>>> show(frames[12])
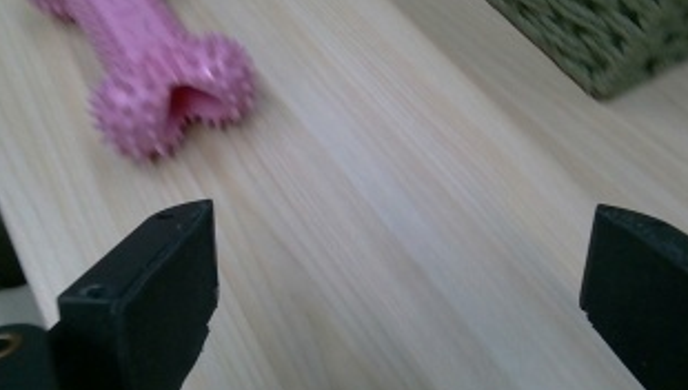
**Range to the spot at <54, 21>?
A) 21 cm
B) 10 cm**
A

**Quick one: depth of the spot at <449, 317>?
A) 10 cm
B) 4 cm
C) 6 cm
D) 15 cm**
D

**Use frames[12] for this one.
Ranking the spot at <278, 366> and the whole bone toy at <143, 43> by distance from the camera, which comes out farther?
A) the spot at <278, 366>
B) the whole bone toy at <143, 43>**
B

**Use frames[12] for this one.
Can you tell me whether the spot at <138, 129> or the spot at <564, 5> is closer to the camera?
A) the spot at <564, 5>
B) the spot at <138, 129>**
B

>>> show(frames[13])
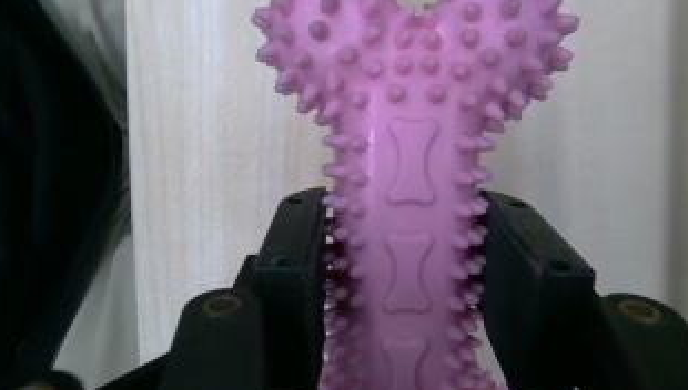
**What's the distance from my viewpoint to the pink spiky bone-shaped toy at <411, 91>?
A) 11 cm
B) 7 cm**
B

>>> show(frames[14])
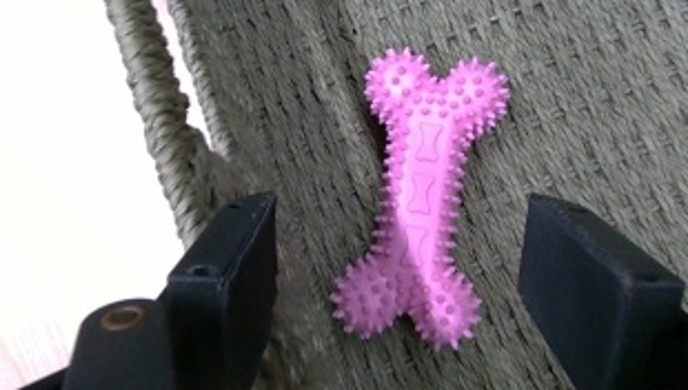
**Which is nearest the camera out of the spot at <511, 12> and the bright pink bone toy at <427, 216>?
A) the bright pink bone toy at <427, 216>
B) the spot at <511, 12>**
A

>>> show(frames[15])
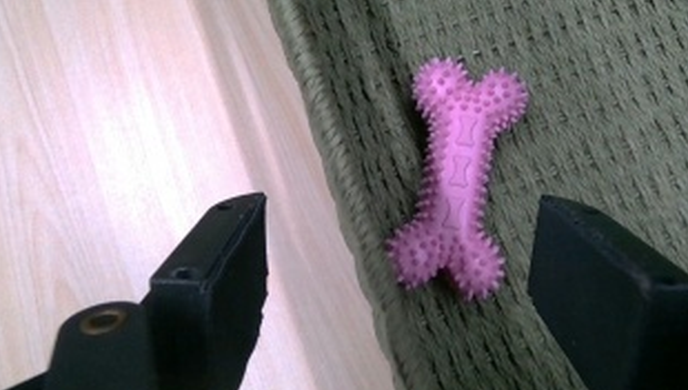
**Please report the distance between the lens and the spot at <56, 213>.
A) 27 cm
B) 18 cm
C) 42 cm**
A

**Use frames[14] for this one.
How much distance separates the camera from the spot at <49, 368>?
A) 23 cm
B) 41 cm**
A

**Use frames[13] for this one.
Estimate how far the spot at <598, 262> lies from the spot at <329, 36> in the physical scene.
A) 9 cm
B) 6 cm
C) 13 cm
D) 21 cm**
C

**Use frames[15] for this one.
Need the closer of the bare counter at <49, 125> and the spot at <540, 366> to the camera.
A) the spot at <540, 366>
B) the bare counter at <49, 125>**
A

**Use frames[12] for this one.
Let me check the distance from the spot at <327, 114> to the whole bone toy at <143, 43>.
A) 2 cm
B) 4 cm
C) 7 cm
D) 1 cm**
C

